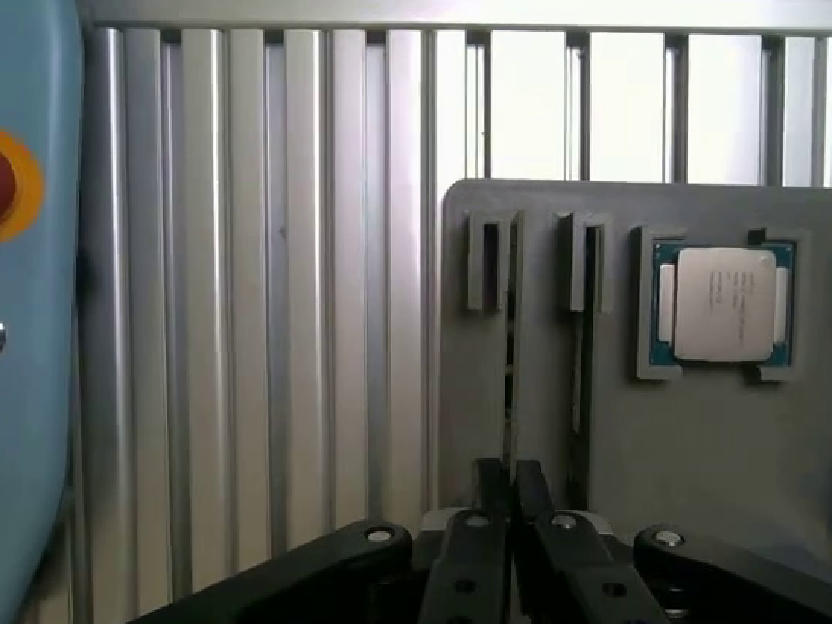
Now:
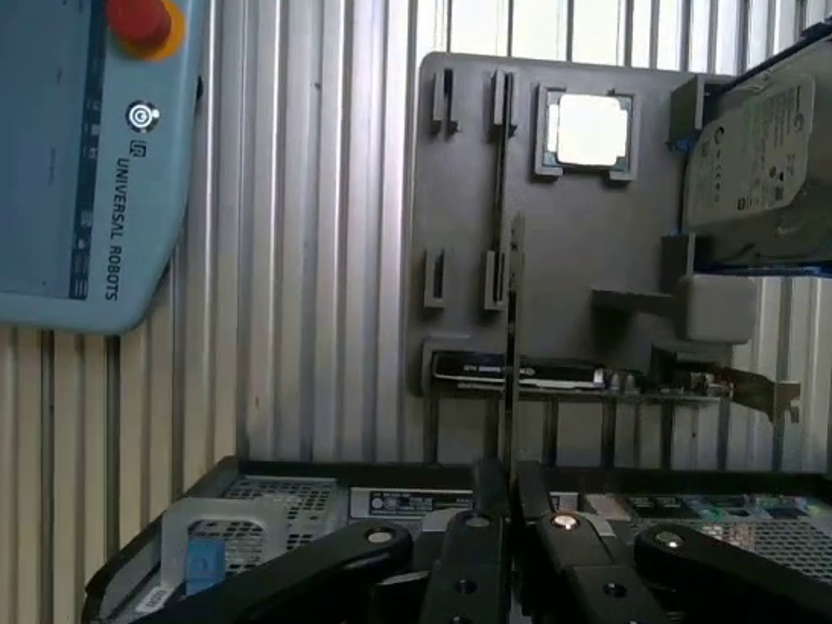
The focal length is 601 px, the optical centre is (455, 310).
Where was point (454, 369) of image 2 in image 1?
out of view
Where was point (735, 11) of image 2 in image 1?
out of view
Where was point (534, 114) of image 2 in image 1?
[634, 280]
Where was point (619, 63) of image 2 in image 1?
[762, 175]
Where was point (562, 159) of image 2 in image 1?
[681, 353]
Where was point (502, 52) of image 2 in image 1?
[574, 163]
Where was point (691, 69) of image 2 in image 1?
out of view
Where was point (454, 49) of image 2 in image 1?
[497, 168]
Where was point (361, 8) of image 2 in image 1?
[346, 109]
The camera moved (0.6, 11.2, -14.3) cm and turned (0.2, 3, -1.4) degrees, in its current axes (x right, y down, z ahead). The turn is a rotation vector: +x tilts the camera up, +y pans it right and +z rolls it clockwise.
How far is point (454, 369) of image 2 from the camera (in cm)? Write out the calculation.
In image 1: out of view, so can't triangulate
Estimated depth: about 31.2 cm
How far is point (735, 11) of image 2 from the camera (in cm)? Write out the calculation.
In image 1: out of view, so can't triangulate
Estimated depth: about 39.6 cm
